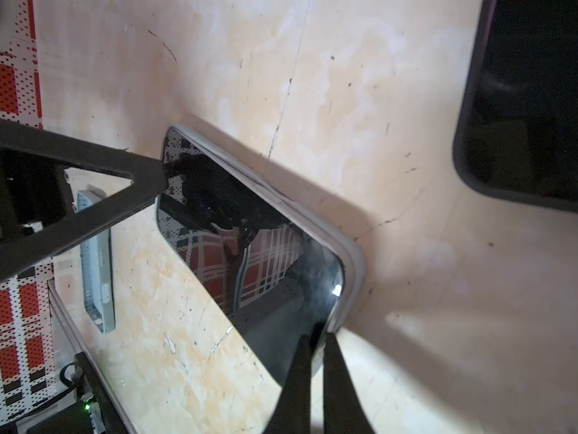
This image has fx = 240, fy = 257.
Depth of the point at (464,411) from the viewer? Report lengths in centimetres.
approximately 7.9 centimetres
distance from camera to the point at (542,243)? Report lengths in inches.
approximately 2.4 inches
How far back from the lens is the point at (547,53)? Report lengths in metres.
approximately 0.050 metres
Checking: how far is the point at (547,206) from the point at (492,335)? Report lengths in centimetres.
approximately 4.1 centimetres
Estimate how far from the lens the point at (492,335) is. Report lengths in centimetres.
approximately 7.1 centimetres
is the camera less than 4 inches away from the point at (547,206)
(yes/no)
yes
